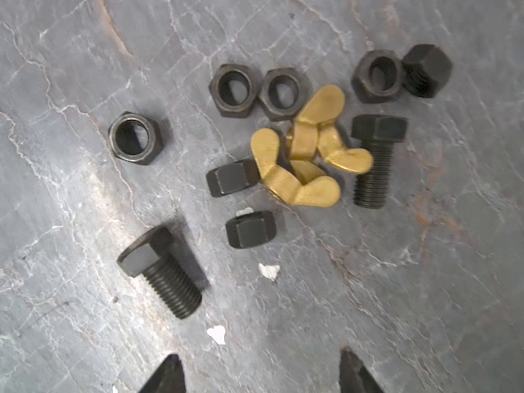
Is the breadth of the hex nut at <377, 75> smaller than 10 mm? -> no
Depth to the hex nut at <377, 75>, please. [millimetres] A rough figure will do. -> about 150 mm
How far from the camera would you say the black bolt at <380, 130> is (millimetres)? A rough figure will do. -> about 129 mm
